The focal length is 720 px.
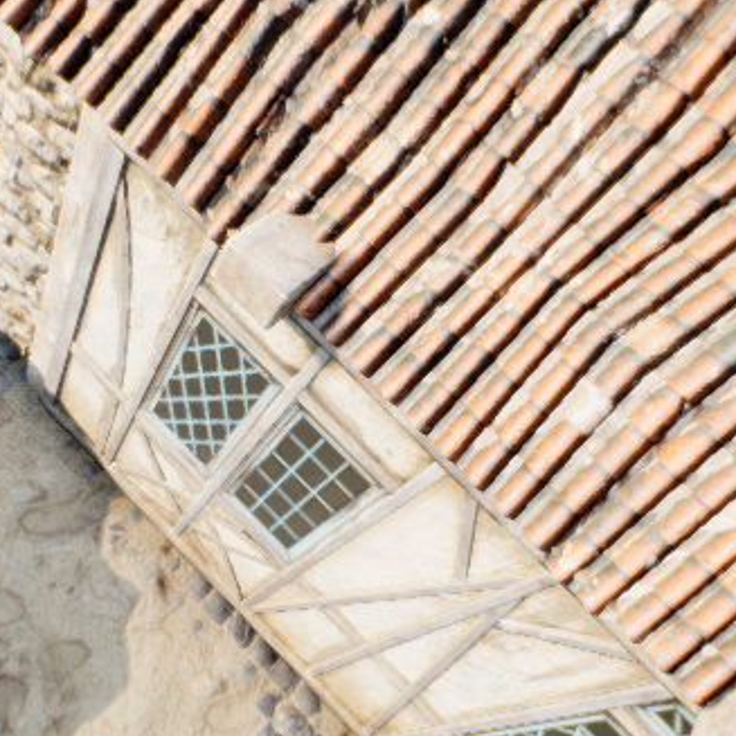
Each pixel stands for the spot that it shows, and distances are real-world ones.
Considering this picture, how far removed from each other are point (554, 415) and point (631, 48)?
1606mm

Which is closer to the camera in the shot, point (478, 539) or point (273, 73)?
point (273, 73)

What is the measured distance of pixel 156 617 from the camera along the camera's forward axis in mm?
5158

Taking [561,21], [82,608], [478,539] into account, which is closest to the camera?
[561,21]

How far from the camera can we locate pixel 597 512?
3.42 m

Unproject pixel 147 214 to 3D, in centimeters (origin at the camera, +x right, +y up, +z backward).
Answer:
(-119, 81, -375)

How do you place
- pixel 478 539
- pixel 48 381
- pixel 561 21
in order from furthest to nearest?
pixel 48 381 > pixel 478 539 > pixel 561 21

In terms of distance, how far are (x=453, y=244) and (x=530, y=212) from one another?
35 cm

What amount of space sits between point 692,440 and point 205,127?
260cm

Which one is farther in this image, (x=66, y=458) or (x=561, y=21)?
(x=66, y=458)

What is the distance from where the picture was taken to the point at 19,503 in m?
5.07

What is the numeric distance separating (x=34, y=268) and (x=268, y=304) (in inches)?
103

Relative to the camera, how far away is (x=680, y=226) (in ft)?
11.0

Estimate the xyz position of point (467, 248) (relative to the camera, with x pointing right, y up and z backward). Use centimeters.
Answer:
(41, 52, -338)

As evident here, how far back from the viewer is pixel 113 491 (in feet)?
18.0

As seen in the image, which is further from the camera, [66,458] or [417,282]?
[66,458]

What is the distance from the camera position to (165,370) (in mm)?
4401

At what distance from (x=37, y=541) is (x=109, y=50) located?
3.45m

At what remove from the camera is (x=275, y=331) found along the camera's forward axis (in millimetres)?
3692

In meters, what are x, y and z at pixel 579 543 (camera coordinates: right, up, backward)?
(0.92, -0.80, -3.39)

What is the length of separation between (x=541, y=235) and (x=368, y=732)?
13.1ft

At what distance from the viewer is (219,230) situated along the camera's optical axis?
3.42m

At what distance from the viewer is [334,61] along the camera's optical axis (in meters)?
3.47
